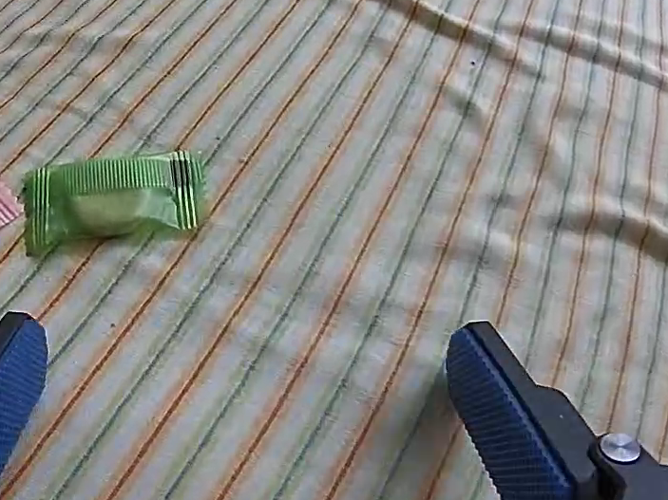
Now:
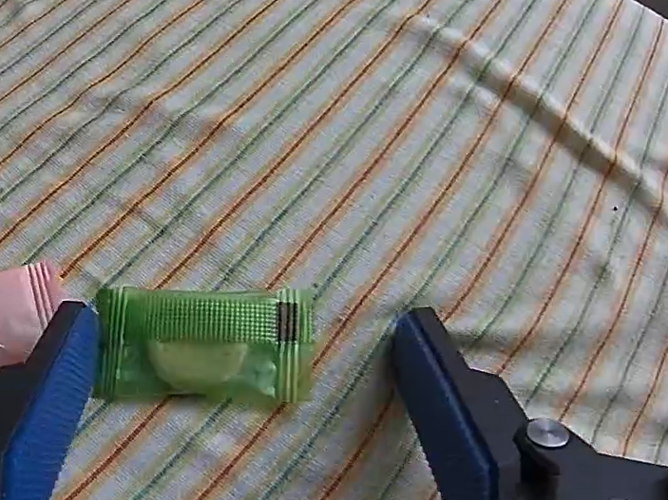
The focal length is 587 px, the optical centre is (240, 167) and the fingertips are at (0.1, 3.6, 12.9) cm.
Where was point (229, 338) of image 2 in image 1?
[135, 186]
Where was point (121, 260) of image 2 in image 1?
[59, 143]
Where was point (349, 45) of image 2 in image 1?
out of view
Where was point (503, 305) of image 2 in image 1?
[380, 135]
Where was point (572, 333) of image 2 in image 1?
[448, 152]
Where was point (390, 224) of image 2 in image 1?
[274, 90]
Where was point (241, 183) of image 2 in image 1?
[151, 77]
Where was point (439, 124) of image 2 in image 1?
[309, 19]
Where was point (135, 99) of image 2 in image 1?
[61, 33]
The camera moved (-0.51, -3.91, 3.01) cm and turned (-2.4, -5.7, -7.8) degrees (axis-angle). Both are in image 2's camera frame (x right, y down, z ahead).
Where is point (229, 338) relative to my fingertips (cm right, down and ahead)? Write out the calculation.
Match in image 1: (135, 186)
Lens distortion: small
Without the rotation = (135, 186) rotated by (2.4, 5.7, 7.8) degrees = (194, 151)
Parallax in y = 151 - 338 = -187 px
Pixels from centre = 151 - 167 = -16 px
Depth = (focal length * move down - pixels from centre * move ahead) / parallax = (587 * (-3.91) - (-16) * 3.01) / (-187) = (-2295.17 - (-48.16)) / (-187) = -2247.01 / (-187) = 12.0 cm
Right of the camera = (x - centre x) * depth / focal length = (229 - 240) * 12.0 / 587 = -0.2 cm
Down from the camera = (y - centre y) * depth / focal length = (338 - 167) * 12.0 / 587 = 3.5 cm
From the fingertips = (right, down, depth) - fingertips = (-0.2, 3.5, 12.0) - (0.1, 3.6, 12.9) = (-0.3, -0.1, -0.9) cm
Is that point where the fingertips would close? yes
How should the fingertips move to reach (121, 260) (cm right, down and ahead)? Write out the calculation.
Match in image 1: (59, 143)
Lens distortion: small
Without the rotation = (59, 143) rotated by (2.4, 5.7, 7.8) degrees = (127, 99)
Parallax in y = 99 - 260 = -161 px
Pixels from centre = 99 - 167 = -68 px
Depth = (focal length * move down - pixels from centre * move ahead) / parallax = (587 * (-3.91) - (-68) * 3.01) / (-161) = (-2295.17 - (-204.68)) / (-161) = -2090.49 / (-161) = 13.0 cm
Right of the camera = (x - centre x) * depth / focal length = (121 - 240) * 13.0 / 587 = -2.6 cm
Down from the camera = (y - centre y) * depth / focal length = (260 - 167) * 13.0 / 587 = 2.1 cm
From the fingertips = (right, down, depth) - fingertips = (-2.6, 2.1, 13.0) - (0.1, 3.6, 12.9) = (-2.7, -1.5, 0.1) cm
Is that point where the fingertips would close? maybe
